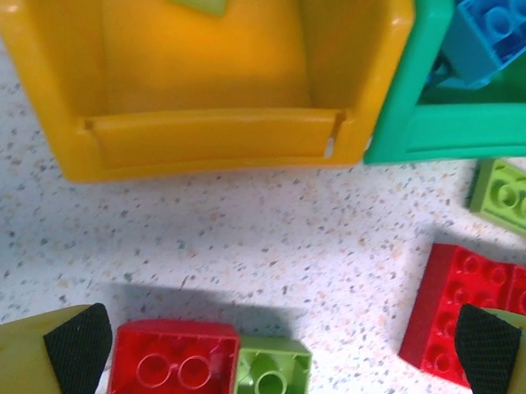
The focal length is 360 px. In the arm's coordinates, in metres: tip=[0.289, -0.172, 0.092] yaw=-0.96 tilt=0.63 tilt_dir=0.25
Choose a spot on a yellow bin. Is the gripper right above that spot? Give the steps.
Yellow bin: at (204, 148)
Spot straight below the gripper: (240, 284)
Error right in the picture ≈ -0.019 m
Error up in the picture ≈ 0.058 m
Picture right, in the arm's axes = (cos(yaw), sin(yaw)) = (cos(-0.96), sin(-0.96)) = (0.574, -0.819)
Picture up, in the arm's axes = (-sin(yaw), cos(yaw)) = (0.819, 0.574)
Move = error right * picture right + error up * picture up = -0.019 * (0.574, -0.819) + 0.058 * (0.819, 0.574) = (0.037, 0.049) m
Goal = tip + move = (0.289, -0.172) + (0.037, 0.049) = (0.326, -0.123) m
Distance to move = sqrt(0.037^2 + 0.049^2) = 0.061 m
Lined up (within 0.02 m)? 0.061 >= 0.02, so no
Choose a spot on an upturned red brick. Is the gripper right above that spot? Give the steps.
Upturned red brick: at (172, 369)
Spot straight below the gripper: (240, 284)
Error right in the picture ≈ -0.030 m
Error up in the picture ≈ -0.030 m
Picture right, in the arm's axes = (cos(yaw), sin(yaw)) = (cos(-0.96), sin(-0.96)) = (0.574, -0.819)
Picture up, in the arm's axes = (-sin(yaw), cos(yaw)) = (0.819, 0.574)
Move = error right * picture right + error up * picture up = -0.030 * (0.574, -0.819) + (-0.030) * (0.819, 0.574) = (-0.042, 0.007) m
Goal = tip + move = (0.289, -0.172) + (-0.042, 0.007) = (0.247, -0.165) m
Distance to move = sqrt((-0.042)^2 + 0.007^2) = 0.043 m
Lined up (within 0.02 m)? 0.043 >= 0.02, so no
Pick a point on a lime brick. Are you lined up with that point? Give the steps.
Lime brick: at (271, 378)
Spot straight below the gripper: (240, 284)
Error right in the picture ≈ 0.012 m
Error up in the picture ≈ -0.037 m
Picture right, in the arm's axes = (cos(yaw), sin(yaw)) = (cos(-0.96), sin(-0.96)) = (0.574, -0.819)
Picture up, in the arm's axes = (-sin(yaw), cos(yaw)) = (0.819, 0.574)
Move = error right * picture right + error up * picture up = 0.012 * (0.574, -0.819) + (-0.037) * (0.819, 0.574) = (-0.023, -0.031) m
Goal = tip + move = (0.289, -0.172) + (-0.023, -0.031) = (0.266, -0.203) m
Distance to move = sqrt((-0.023)^2 + (-0.031)^2) = 0.039 m
Lined up (within 0.02 m)? 0.039 >= 0.02, so no
